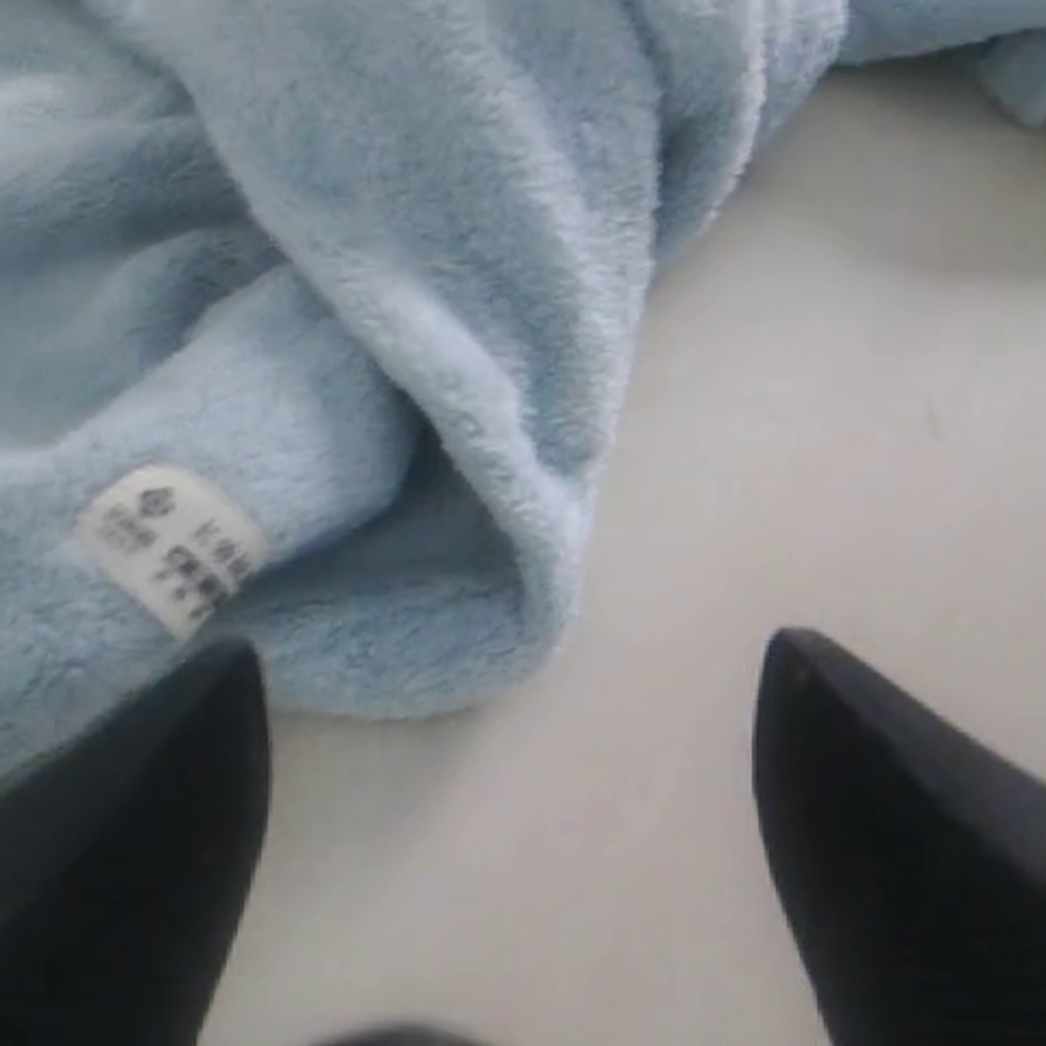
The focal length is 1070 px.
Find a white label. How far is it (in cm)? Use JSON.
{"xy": [171, 539], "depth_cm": 17.6}
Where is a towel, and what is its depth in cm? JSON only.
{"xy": [234, 306], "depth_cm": 21.7}
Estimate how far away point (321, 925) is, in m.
0.188
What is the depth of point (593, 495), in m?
0.229
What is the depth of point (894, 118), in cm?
31.7
